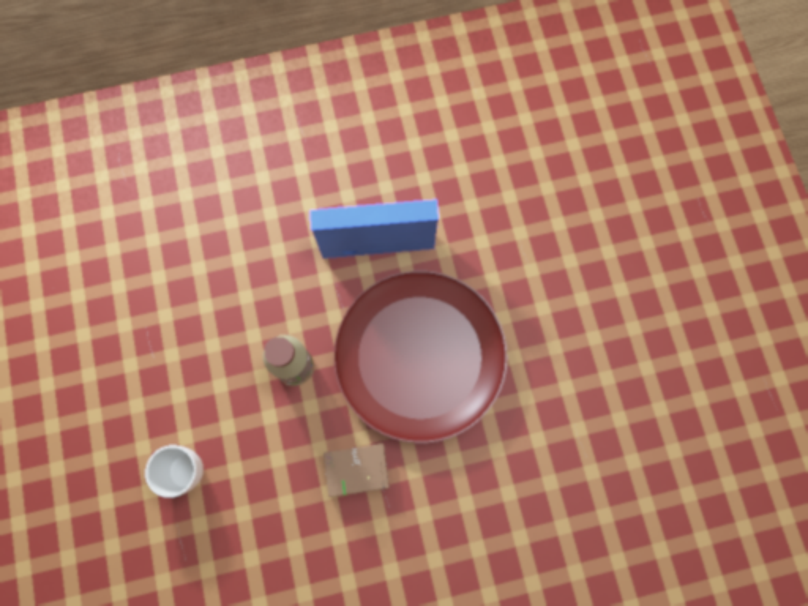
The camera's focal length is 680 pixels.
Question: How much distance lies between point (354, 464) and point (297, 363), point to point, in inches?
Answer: 5 in

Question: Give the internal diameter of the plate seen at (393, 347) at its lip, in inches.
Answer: 8 in

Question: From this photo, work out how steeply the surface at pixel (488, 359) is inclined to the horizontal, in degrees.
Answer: 26 degrees

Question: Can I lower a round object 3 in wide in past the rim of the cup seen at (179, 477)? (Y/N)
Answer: N

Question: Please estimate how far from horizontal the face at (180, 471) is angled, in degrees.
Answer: 1 degree

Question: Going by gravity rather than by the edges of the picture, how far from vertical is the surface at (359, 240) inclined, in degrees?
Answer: 0 degrees

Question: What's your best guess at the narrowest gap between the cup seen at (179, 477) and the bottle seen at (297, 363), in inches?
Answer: 5 in

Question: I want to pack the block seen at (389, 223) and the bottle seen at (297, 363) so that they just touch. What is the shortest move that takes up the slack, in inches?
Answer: 4 in

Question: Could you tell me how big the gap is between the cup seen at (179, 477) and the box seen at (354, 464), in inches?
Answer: 5 in

